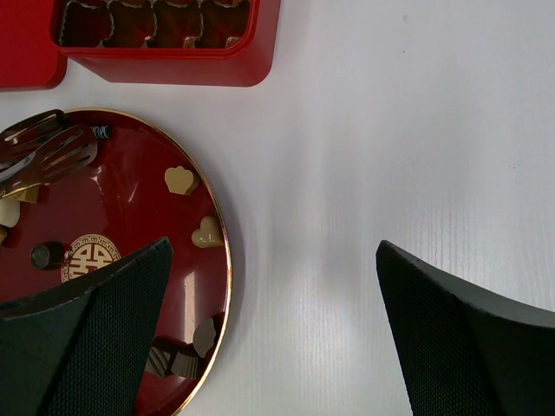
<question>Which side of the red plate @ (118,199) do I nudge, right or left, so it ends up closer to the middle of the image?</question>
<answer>left</answer>
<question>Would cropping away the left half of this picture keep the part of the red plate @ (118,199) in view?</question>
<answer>no</answer>
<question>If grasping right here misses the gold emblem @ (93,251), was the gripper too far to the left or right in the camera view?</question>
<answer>right</answer>
